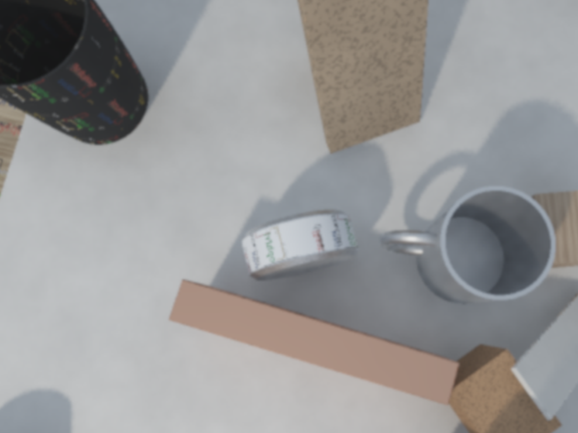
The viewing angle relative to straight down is 12°.
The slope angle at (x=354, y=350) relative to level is 0°.
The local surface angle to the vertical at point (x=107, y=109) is 3°.
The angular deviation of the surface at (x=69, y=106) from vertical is 2°.
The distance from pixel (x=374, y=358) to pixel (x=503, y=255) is 160 millimetres.
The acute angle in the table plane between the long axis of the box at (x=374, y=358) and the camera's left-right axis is 17°.
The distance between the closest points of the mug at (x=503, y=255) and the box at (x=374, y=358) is 45 millimetres.
